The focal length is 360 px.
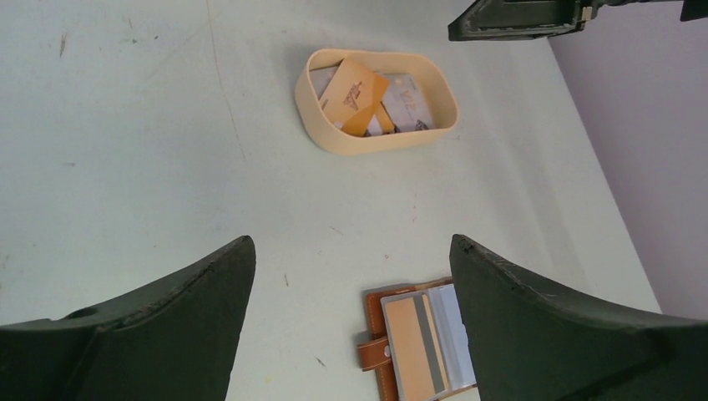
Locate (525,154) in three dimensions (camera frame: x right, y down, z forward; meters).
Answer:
(0.258, -0.072, 0.543)

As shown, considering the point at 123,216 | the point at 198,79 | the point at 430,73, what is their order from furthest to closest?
the point at 430,73 > the point at 198,79 > the point at 123,216

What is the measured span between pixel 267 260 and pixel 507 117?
0.440m

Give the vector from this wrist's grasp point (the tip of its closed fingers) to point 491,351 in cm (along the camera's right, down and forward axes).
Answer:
(4.2, 2.7, -4.4)

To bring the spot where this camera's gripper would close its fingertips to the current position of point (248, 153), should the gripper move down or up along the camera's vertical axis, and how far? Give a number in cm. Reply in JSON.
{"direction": "up", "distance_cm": 6.1}

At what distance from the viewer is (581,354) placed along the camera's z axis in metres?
0.063

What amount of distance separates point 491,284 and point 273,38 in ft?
1.197

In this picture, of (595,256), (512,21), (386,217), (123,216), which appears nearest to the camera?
(123,216)

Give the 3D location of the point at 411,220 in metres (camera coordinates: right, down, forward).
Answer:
(0.059, 0.020, 0.385)

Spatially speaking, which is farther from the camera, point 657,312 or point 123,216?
point 657,312

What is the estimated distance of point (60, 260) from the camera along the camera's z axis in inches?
9.01

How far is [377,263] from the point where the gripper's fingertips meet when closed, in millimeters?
201

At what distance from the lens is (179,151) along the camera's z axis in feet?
0.954

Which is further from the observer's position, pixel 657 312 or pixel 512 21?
pixel 657 312

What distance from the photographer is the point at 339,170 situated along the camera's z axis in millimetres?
361

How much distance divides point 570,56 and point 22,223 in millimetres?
913

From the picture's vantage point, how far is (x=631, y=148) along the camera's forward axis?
2.191 feet

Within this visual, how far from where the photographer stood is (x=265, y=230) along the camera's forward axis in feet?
0.992

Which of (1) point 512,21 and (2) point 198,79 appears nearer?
(1) point 512,21

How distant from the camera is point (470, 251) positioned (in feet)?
0.412

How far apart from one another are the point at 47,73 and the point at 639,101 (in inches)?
33.59

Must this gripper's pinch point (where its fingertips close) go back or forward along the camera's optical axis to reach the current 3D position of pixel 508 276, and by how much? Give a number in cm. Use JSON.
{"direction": "back", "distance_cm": 5.2}

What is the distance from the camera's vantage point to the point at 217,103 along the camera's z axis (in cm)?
32.3

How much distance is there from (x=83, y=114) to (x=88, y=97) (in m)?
0.015

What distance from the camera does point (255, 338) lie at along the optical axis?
0.269 metres

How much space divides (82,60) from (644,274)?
0.798m

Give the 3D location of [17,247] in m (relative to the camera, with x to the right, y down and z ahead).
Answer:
(-0.211, 0.029, 0.221)
